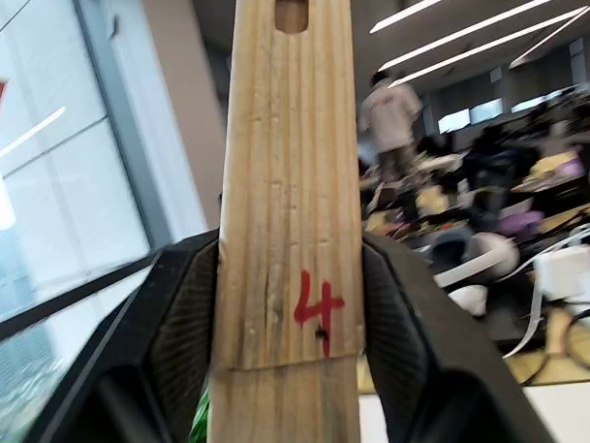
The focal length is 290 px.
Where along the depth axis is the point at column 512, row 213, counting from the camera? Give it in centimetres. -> ~90.3 centimetres
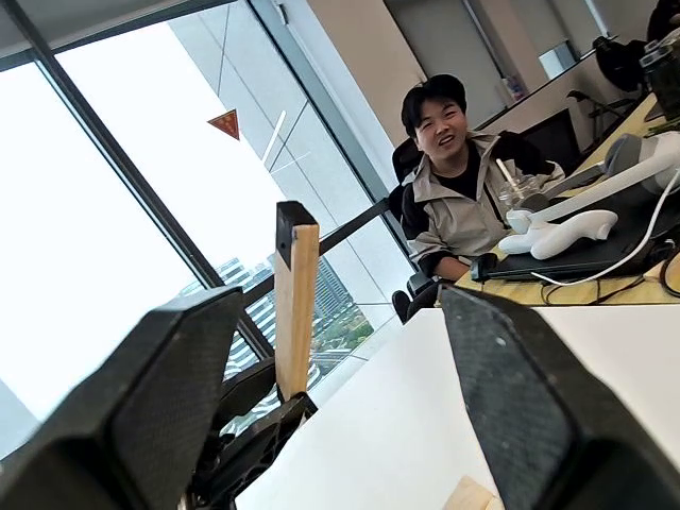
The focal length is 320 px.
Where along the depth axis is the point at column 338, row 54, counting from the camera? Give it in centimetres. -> ~154.0 centimetres
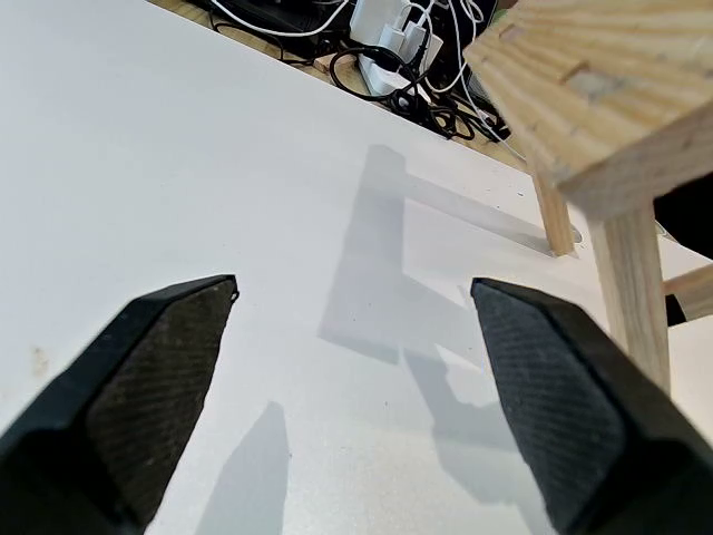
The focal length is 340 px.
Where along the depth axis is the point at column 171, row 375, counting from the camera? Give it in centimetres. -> ~6.8 centimetres
